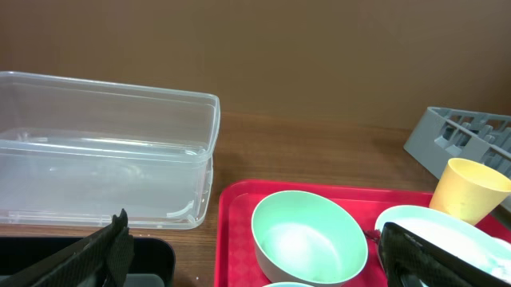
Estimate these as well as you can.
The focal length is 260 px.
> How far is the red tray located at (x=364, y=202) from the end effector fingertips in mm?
348 mm.
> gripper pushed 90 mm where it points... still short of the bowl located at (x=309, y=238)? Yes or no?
Yes.
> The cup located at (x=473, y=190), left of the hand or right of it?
Right.
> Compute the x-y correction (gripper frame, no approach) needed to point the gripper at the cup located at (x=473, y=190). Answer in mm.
Right by 283 mm, down by 128 mm.
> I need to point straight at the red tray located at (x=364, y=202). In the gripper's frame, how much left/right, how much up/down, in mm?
Right by 166 mm, down by 181 mm.
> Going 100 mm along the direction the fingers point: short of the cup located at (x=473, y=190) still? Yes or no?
Yes.
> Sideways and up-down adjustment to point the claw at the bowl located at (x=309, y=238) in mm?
Right by 65 mm, down by 169 mm.
